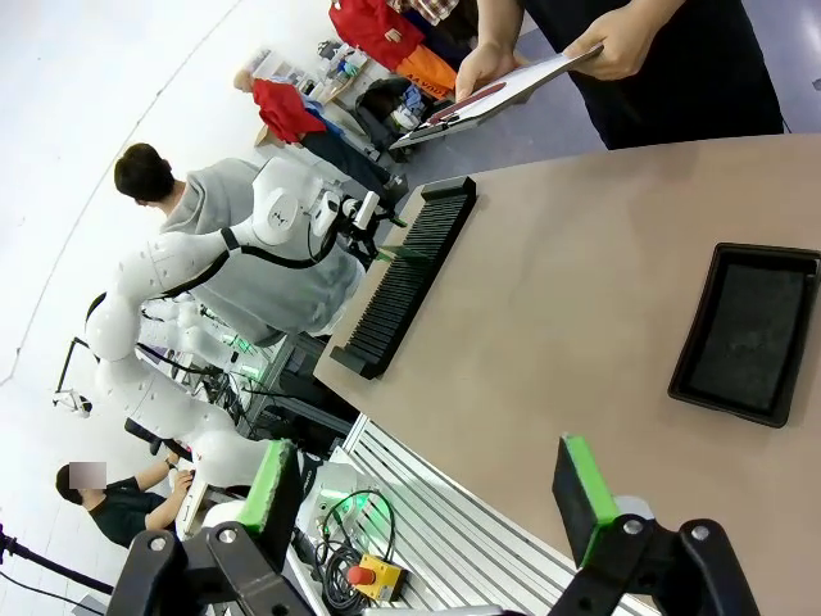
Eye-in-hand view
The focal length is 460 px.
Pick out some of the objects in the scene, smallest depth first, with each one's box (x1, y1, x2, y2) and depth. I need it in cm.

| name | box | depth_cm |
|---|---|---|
| black plastic tray | [668, 244, 821, 427] | 39.2 |
| yellow emergency stop box | [354, 554, 407, 602] | 76.9 |
| black slotted rack | [330, 177, 476, 380] | 98.7 |

